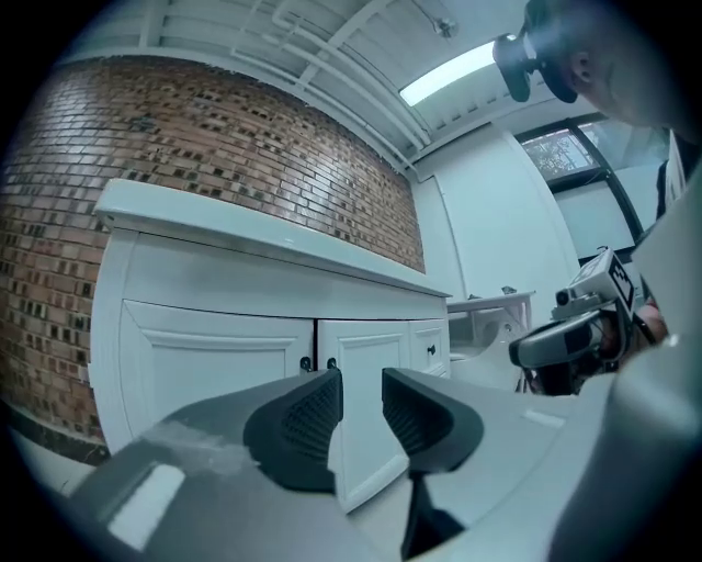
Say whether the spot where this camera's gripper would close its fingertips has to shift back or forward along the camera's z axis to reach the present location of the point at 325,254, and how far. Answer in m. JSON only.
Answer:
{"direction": "forward", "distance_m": 0.163}

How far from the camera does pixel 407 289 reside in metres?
0.492

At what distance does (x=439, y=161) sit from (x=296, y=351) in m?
2.438

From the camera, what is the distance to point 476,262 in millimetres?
1310

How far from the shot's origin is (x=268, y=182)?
2.326 ft

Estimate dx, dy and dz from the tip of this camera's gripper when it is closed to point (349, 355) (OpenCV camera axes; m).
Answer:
(-0.018, 0.087, 0.198)

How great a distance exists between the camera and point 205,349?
0.543 feet

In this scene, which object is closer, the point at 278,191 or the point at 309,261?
the point at 309,261

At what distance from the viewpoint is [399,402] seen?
8.1 cm

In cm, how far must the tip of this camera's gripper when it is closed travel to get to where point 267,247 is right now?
20.0

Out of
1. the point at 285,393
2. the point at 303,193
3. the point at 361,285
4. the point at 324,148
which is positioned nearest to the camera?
the point at 285,393

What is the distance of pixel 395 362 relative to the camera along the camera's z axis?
1.305ft

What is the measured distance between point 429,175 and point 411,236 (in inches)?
37.40

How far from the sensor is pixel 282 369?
0.229m

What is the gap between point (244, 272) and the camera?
0.713ft

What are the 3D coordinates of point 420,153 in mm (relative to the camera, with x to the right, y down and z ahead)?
(862, -1693, 1744)

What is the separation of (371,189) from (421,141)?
1259 millimetres

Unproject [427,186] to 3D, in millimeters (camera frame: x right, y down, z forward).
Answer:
(894, -1193, 1768)

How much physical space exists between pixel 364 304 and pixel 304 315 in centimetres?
14.5

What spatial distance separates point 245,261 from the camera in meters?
0.221

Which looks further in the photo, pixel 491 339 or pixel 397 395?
pixel 491 339

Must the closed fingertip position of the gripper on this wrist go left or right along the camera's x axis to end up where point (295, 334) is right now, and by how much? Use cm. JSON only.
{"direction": "left", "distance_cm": 10.4}

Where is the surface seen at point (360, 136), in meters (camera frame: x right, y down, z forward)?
(0.062, -1.524, 1.391)

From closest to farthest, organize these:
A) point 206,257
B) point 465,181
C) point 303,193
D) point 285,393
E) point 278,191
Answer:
point 285,393 → point 206,257 → point 278,191 → point 303,193 → point 465,181

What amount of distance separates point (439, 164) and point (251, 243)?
2357 mm

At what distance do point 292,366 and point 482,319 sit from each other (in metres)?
1.477
